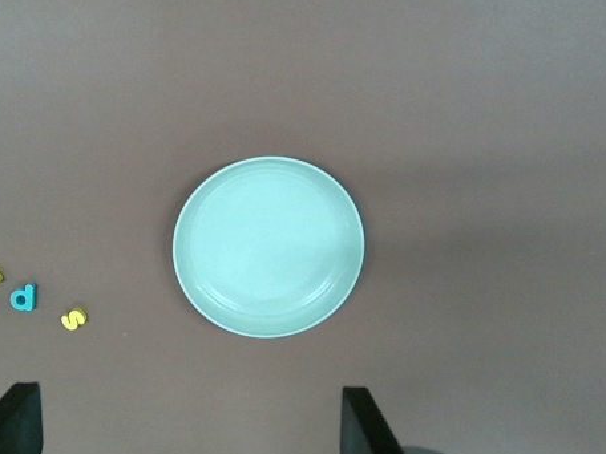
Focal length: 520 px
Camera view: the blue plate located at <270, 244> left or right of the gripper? That's right.
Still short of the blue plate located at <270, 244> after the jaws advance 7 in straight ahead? Yes
